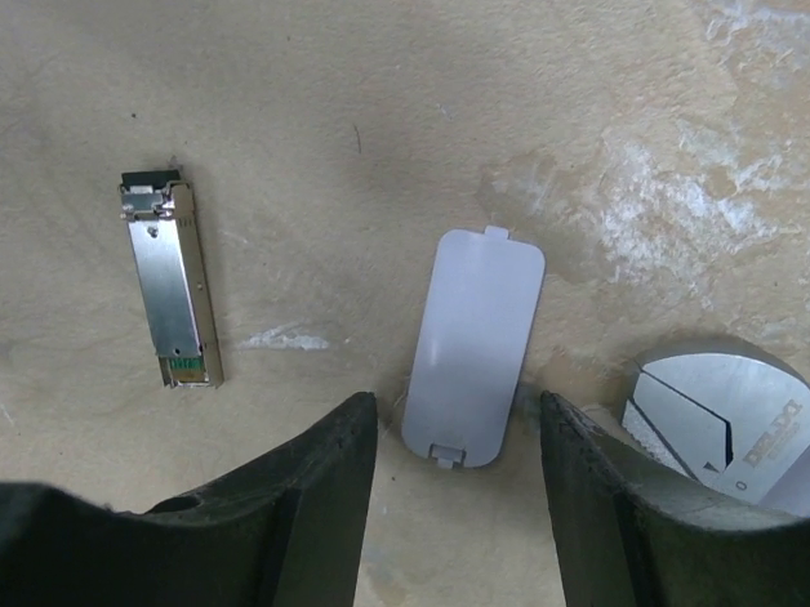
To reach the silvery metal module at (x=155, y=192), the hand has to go left.
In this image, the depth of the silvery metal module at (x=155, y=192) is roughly 13.5 cm.
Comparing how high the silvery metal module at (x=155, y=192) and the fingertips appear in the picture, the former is higher.
